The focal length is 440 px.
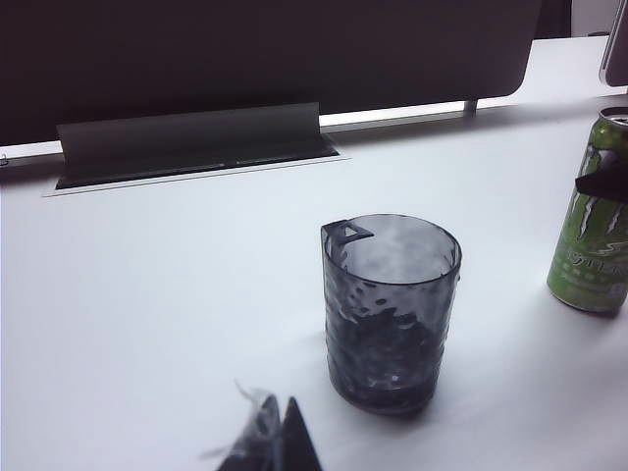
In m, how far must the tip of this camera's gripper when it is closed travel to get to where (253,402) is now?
0.196

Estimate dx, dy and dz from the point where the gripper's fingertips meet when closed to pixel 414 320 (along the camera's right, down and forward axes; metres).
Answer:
(0.057, 0.006, 0.136)

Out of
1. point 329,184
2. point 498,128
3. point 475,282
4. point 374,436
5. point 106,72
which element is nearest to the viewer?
point 374,436

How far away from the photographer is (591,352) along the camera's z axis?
12.21 inches

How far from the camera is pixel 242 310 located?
35.2 centimetres

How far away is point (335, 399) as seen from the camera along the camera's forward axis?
0.277 m

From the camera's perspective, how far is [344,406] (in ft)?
0.895

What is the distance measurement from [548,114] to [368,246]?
2.275 feet

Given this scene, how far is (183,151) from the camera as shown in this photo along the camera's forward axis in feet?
2.148

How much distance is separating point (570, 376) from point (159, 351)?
277 millimetres

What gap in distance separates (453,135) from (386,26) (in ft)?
0.653

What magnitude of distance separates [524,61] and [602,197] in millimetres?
591

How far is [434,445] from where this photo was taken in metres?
0.251

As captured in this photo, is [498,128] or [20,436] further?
[498,128]

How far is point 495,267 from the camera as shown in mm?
400

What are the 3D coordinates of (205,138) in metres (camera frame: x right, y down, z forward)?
(-0.172, -0.144, 0.657)

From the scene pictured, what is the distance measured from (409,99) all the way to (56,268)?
58.9 cm

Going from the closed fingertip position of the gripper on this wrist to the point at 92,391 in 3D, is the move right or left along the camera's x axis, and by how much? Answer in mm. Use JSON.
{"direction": "left", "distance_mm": 137}

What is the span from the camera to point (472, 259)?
41.2 cm

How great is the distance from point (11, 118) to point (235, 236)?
38.9 centimetres

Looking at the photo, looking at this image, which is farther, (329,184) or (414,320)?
(329,184)

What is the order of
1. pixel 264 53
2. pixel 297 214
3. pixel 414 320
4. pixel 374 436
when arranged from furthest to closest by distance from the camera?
1. pixel 264 53
2. pixel 297 214
3. pixel 374 436
4. pixel 414 320

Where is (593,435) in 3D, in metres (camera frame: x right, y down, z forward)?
(0.154, 0.113, 0.254)

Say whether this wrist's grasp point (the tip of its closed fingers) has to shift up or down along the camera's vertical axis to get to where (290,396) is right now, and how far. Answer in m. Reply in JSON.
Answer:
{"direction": "down", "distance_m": 0.063}

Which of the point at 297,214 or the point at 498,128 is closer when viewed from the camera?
the point at 297,214

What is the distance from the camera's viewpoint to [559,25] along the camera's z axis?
83.32 inches

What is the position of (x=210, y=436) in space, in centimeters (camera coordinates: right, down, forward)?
(-6.4, 11.5, 25.7)
